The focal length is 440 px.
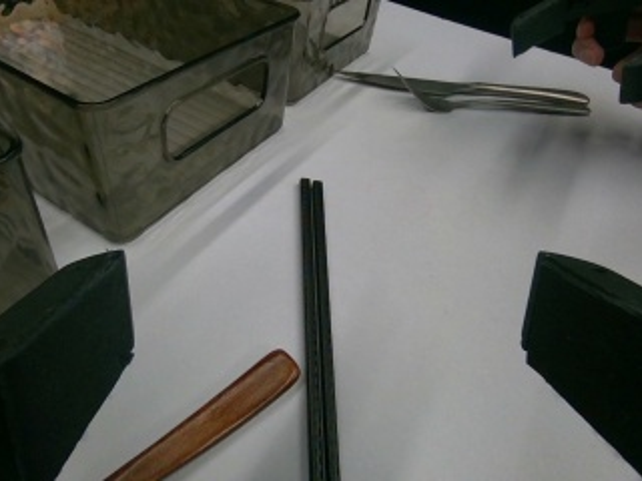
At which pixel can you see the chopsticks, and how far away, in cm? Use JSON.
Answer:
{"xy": [311, 231], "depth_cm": 23.7}

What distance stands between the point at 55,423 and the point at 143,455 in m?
0.09

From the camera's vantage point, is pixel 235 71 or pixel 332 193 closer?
pixel 235 71

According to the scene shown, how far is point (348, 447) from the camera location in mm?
165

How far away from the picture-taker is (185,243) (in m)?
0.22

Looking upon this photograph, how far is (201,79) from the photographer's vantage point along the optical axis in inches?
7.76

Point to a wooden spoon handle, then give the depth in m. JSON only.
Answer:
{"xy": [215, 415], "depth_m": 0.159}

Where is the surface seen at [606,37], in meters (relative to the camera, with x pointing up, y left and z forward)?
(0.136, -0.190, 0.304)

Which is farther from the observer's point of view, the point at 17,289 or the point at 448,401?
the point at 448,401

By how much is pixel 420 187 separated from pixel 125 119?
0.18 m

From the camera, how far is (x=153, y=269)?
206 mm

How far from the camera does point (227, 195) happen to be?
250mm

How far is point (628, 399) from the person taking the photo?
73 mm

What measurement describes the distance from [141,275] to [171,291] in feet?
0.06

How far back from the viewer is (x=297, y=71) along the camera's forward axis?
1.024 feet

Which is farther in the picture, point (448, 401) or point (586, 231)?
point (586, 231)

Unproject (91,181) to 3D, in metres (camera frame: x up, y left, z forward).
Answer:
(0.026, 0.100, 0.183)

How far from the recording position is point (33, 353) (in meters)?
0.06

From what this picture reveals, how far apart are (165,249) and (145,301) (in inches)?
1.27
